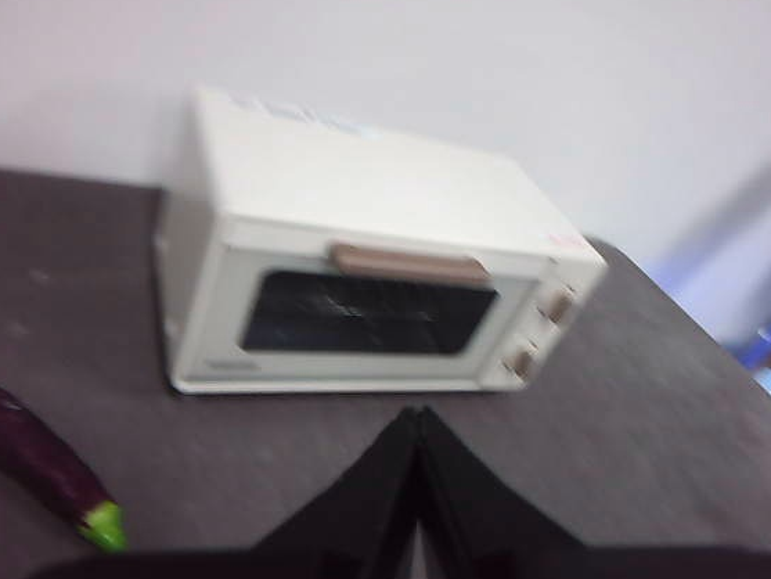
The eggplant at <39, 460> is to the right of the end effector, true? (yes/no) no
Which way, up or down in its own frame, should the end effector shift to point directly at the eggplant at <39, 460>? It's down in the gripper's frame.
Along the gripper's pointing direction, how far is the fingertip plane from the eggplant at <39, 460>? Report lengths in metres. 0.240 metres in the pointing direction.
